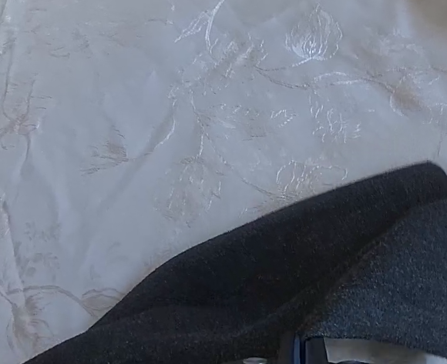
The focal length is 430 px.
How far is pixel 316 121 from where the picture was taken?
0.32 meters

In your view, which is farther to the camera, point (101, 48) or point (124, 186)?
point (101, 48)

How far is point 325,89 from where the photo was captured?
0.34m

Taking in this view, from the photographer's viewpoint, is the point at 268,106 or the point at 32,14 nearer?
the point at 268,106

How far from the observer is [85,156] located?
1.187 ft

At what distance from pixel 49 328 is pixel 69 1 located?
1.492 feet

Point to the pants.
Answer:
(354, 262)

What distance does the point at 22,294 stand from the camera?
0.30 m

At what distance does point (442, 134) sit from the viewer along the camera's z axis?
28.7 cm

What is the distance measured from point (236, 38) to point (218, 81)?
0.06 metres

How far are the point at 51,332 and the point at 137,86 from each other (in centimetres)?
22.3

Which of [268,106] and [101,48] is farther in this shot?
[101,48]

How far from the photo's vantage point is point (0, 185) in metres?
0.38

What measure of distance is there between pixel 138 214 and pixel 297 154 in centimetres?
12.0

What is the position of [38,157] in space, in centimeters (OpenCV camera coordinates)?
(-17.0, -2.7, 38.0)

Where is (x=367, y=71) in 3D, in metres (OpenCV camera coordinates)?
(0.112, -0.092, 0.337)

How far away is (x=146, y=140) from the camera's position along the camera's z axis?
13.89 inches

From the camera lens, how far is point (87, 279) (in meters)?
0.29
